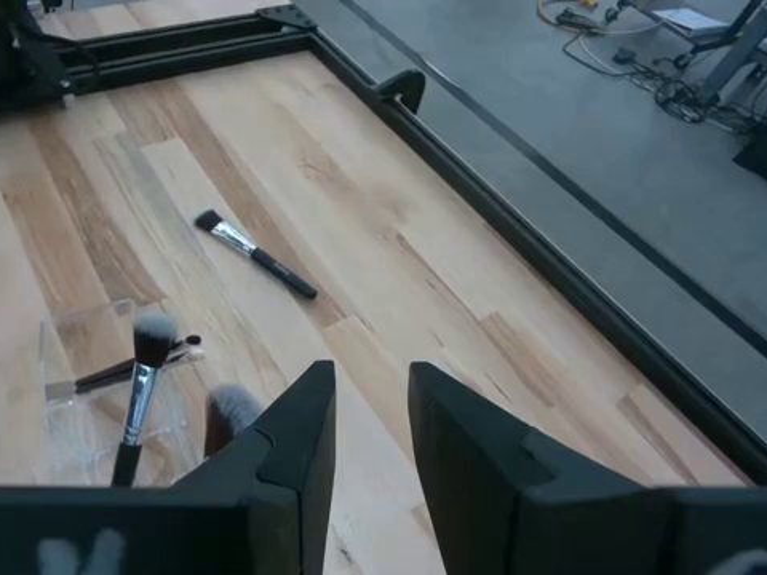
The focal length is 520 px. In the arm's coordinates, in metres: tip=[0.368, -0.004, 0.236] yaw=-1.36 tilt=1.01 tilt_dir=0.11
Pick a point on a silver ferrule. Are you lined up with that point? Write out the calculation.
Silver ferrule: at (146, 374)
Spot straight below the gripper: (275, 570)
Error right in the image: about -0.077 m
Error up in the image: about 0.071 m
Image right, in the arm's axes = (cos(yaw), sin(yaw)) = (cos(-1.36), sin(-1.36)) = (0.209, -0.978)
Image up, in the arm's axes = (-sin(yaw), cos(yaw)) = (0.978, 0.209)
Move = error right * image right + error up * image up = -0.077 * (0.209, -0.978) + 0.071 * (0.978, 0.209) = (0.053, 0.090) m
Goal = tip + move = (0.368, -0.004) + (0.053, 0.090) = (0.421, 0.086) m
Distance to move = sqrt(0.053^2 + 0.090^2) = 0.104 m
Lined up (within 0.02 m)? 0.104 >= 0.02, so no
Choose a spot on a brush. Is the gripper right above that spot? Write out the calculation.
Brush: at (210, 221)
Spot straight below the gripper: (275, 570)
Error right in the image: about -0.072 m
Error up in the image: about 0.270 m
Image right, in the arm's axes = (cos(yaw), sin(yaw)) = (cos(-1.36), sin(-1.36)) = (0.209, -0.978)
Image up, in the arm's axes = (-sin(yaw), cos(yaw)) = (0.978, 0.209)
Move = error right * image right + error up * image up = -0.072 * (0.209, -0.978) + 0.270 * (0.978, 0.209) = (0.249, 0.127) m
Goal = tip + move = (0.368, -0.004) + (0.249, 0.127) = (0.617, 0.123) m
Distance to move = sqrt(0.249^2 + 0.127^2) = 0.280 m
Lined up (within 0.02 m)? 0.280 >= 0.02, so no
